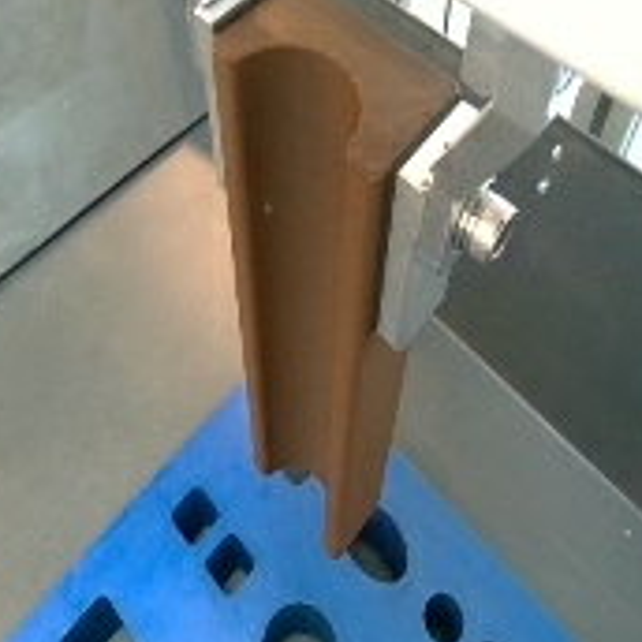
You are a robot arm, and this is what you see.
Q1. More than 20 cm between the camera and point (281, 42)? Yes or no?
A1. No.

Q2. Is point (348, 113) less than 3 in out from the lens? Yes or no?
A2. No.

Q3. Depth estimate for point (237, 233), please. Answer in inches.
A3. Approximately 6.0 in.

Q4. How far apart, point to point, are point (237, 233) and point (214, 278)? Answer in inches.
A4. Approximately 13.7 in.

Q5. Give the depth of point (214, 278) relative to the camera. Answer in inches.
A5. Approximately 19.4 in.

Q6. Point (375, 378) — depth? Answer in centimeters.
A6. Approximately 15.0 cm.

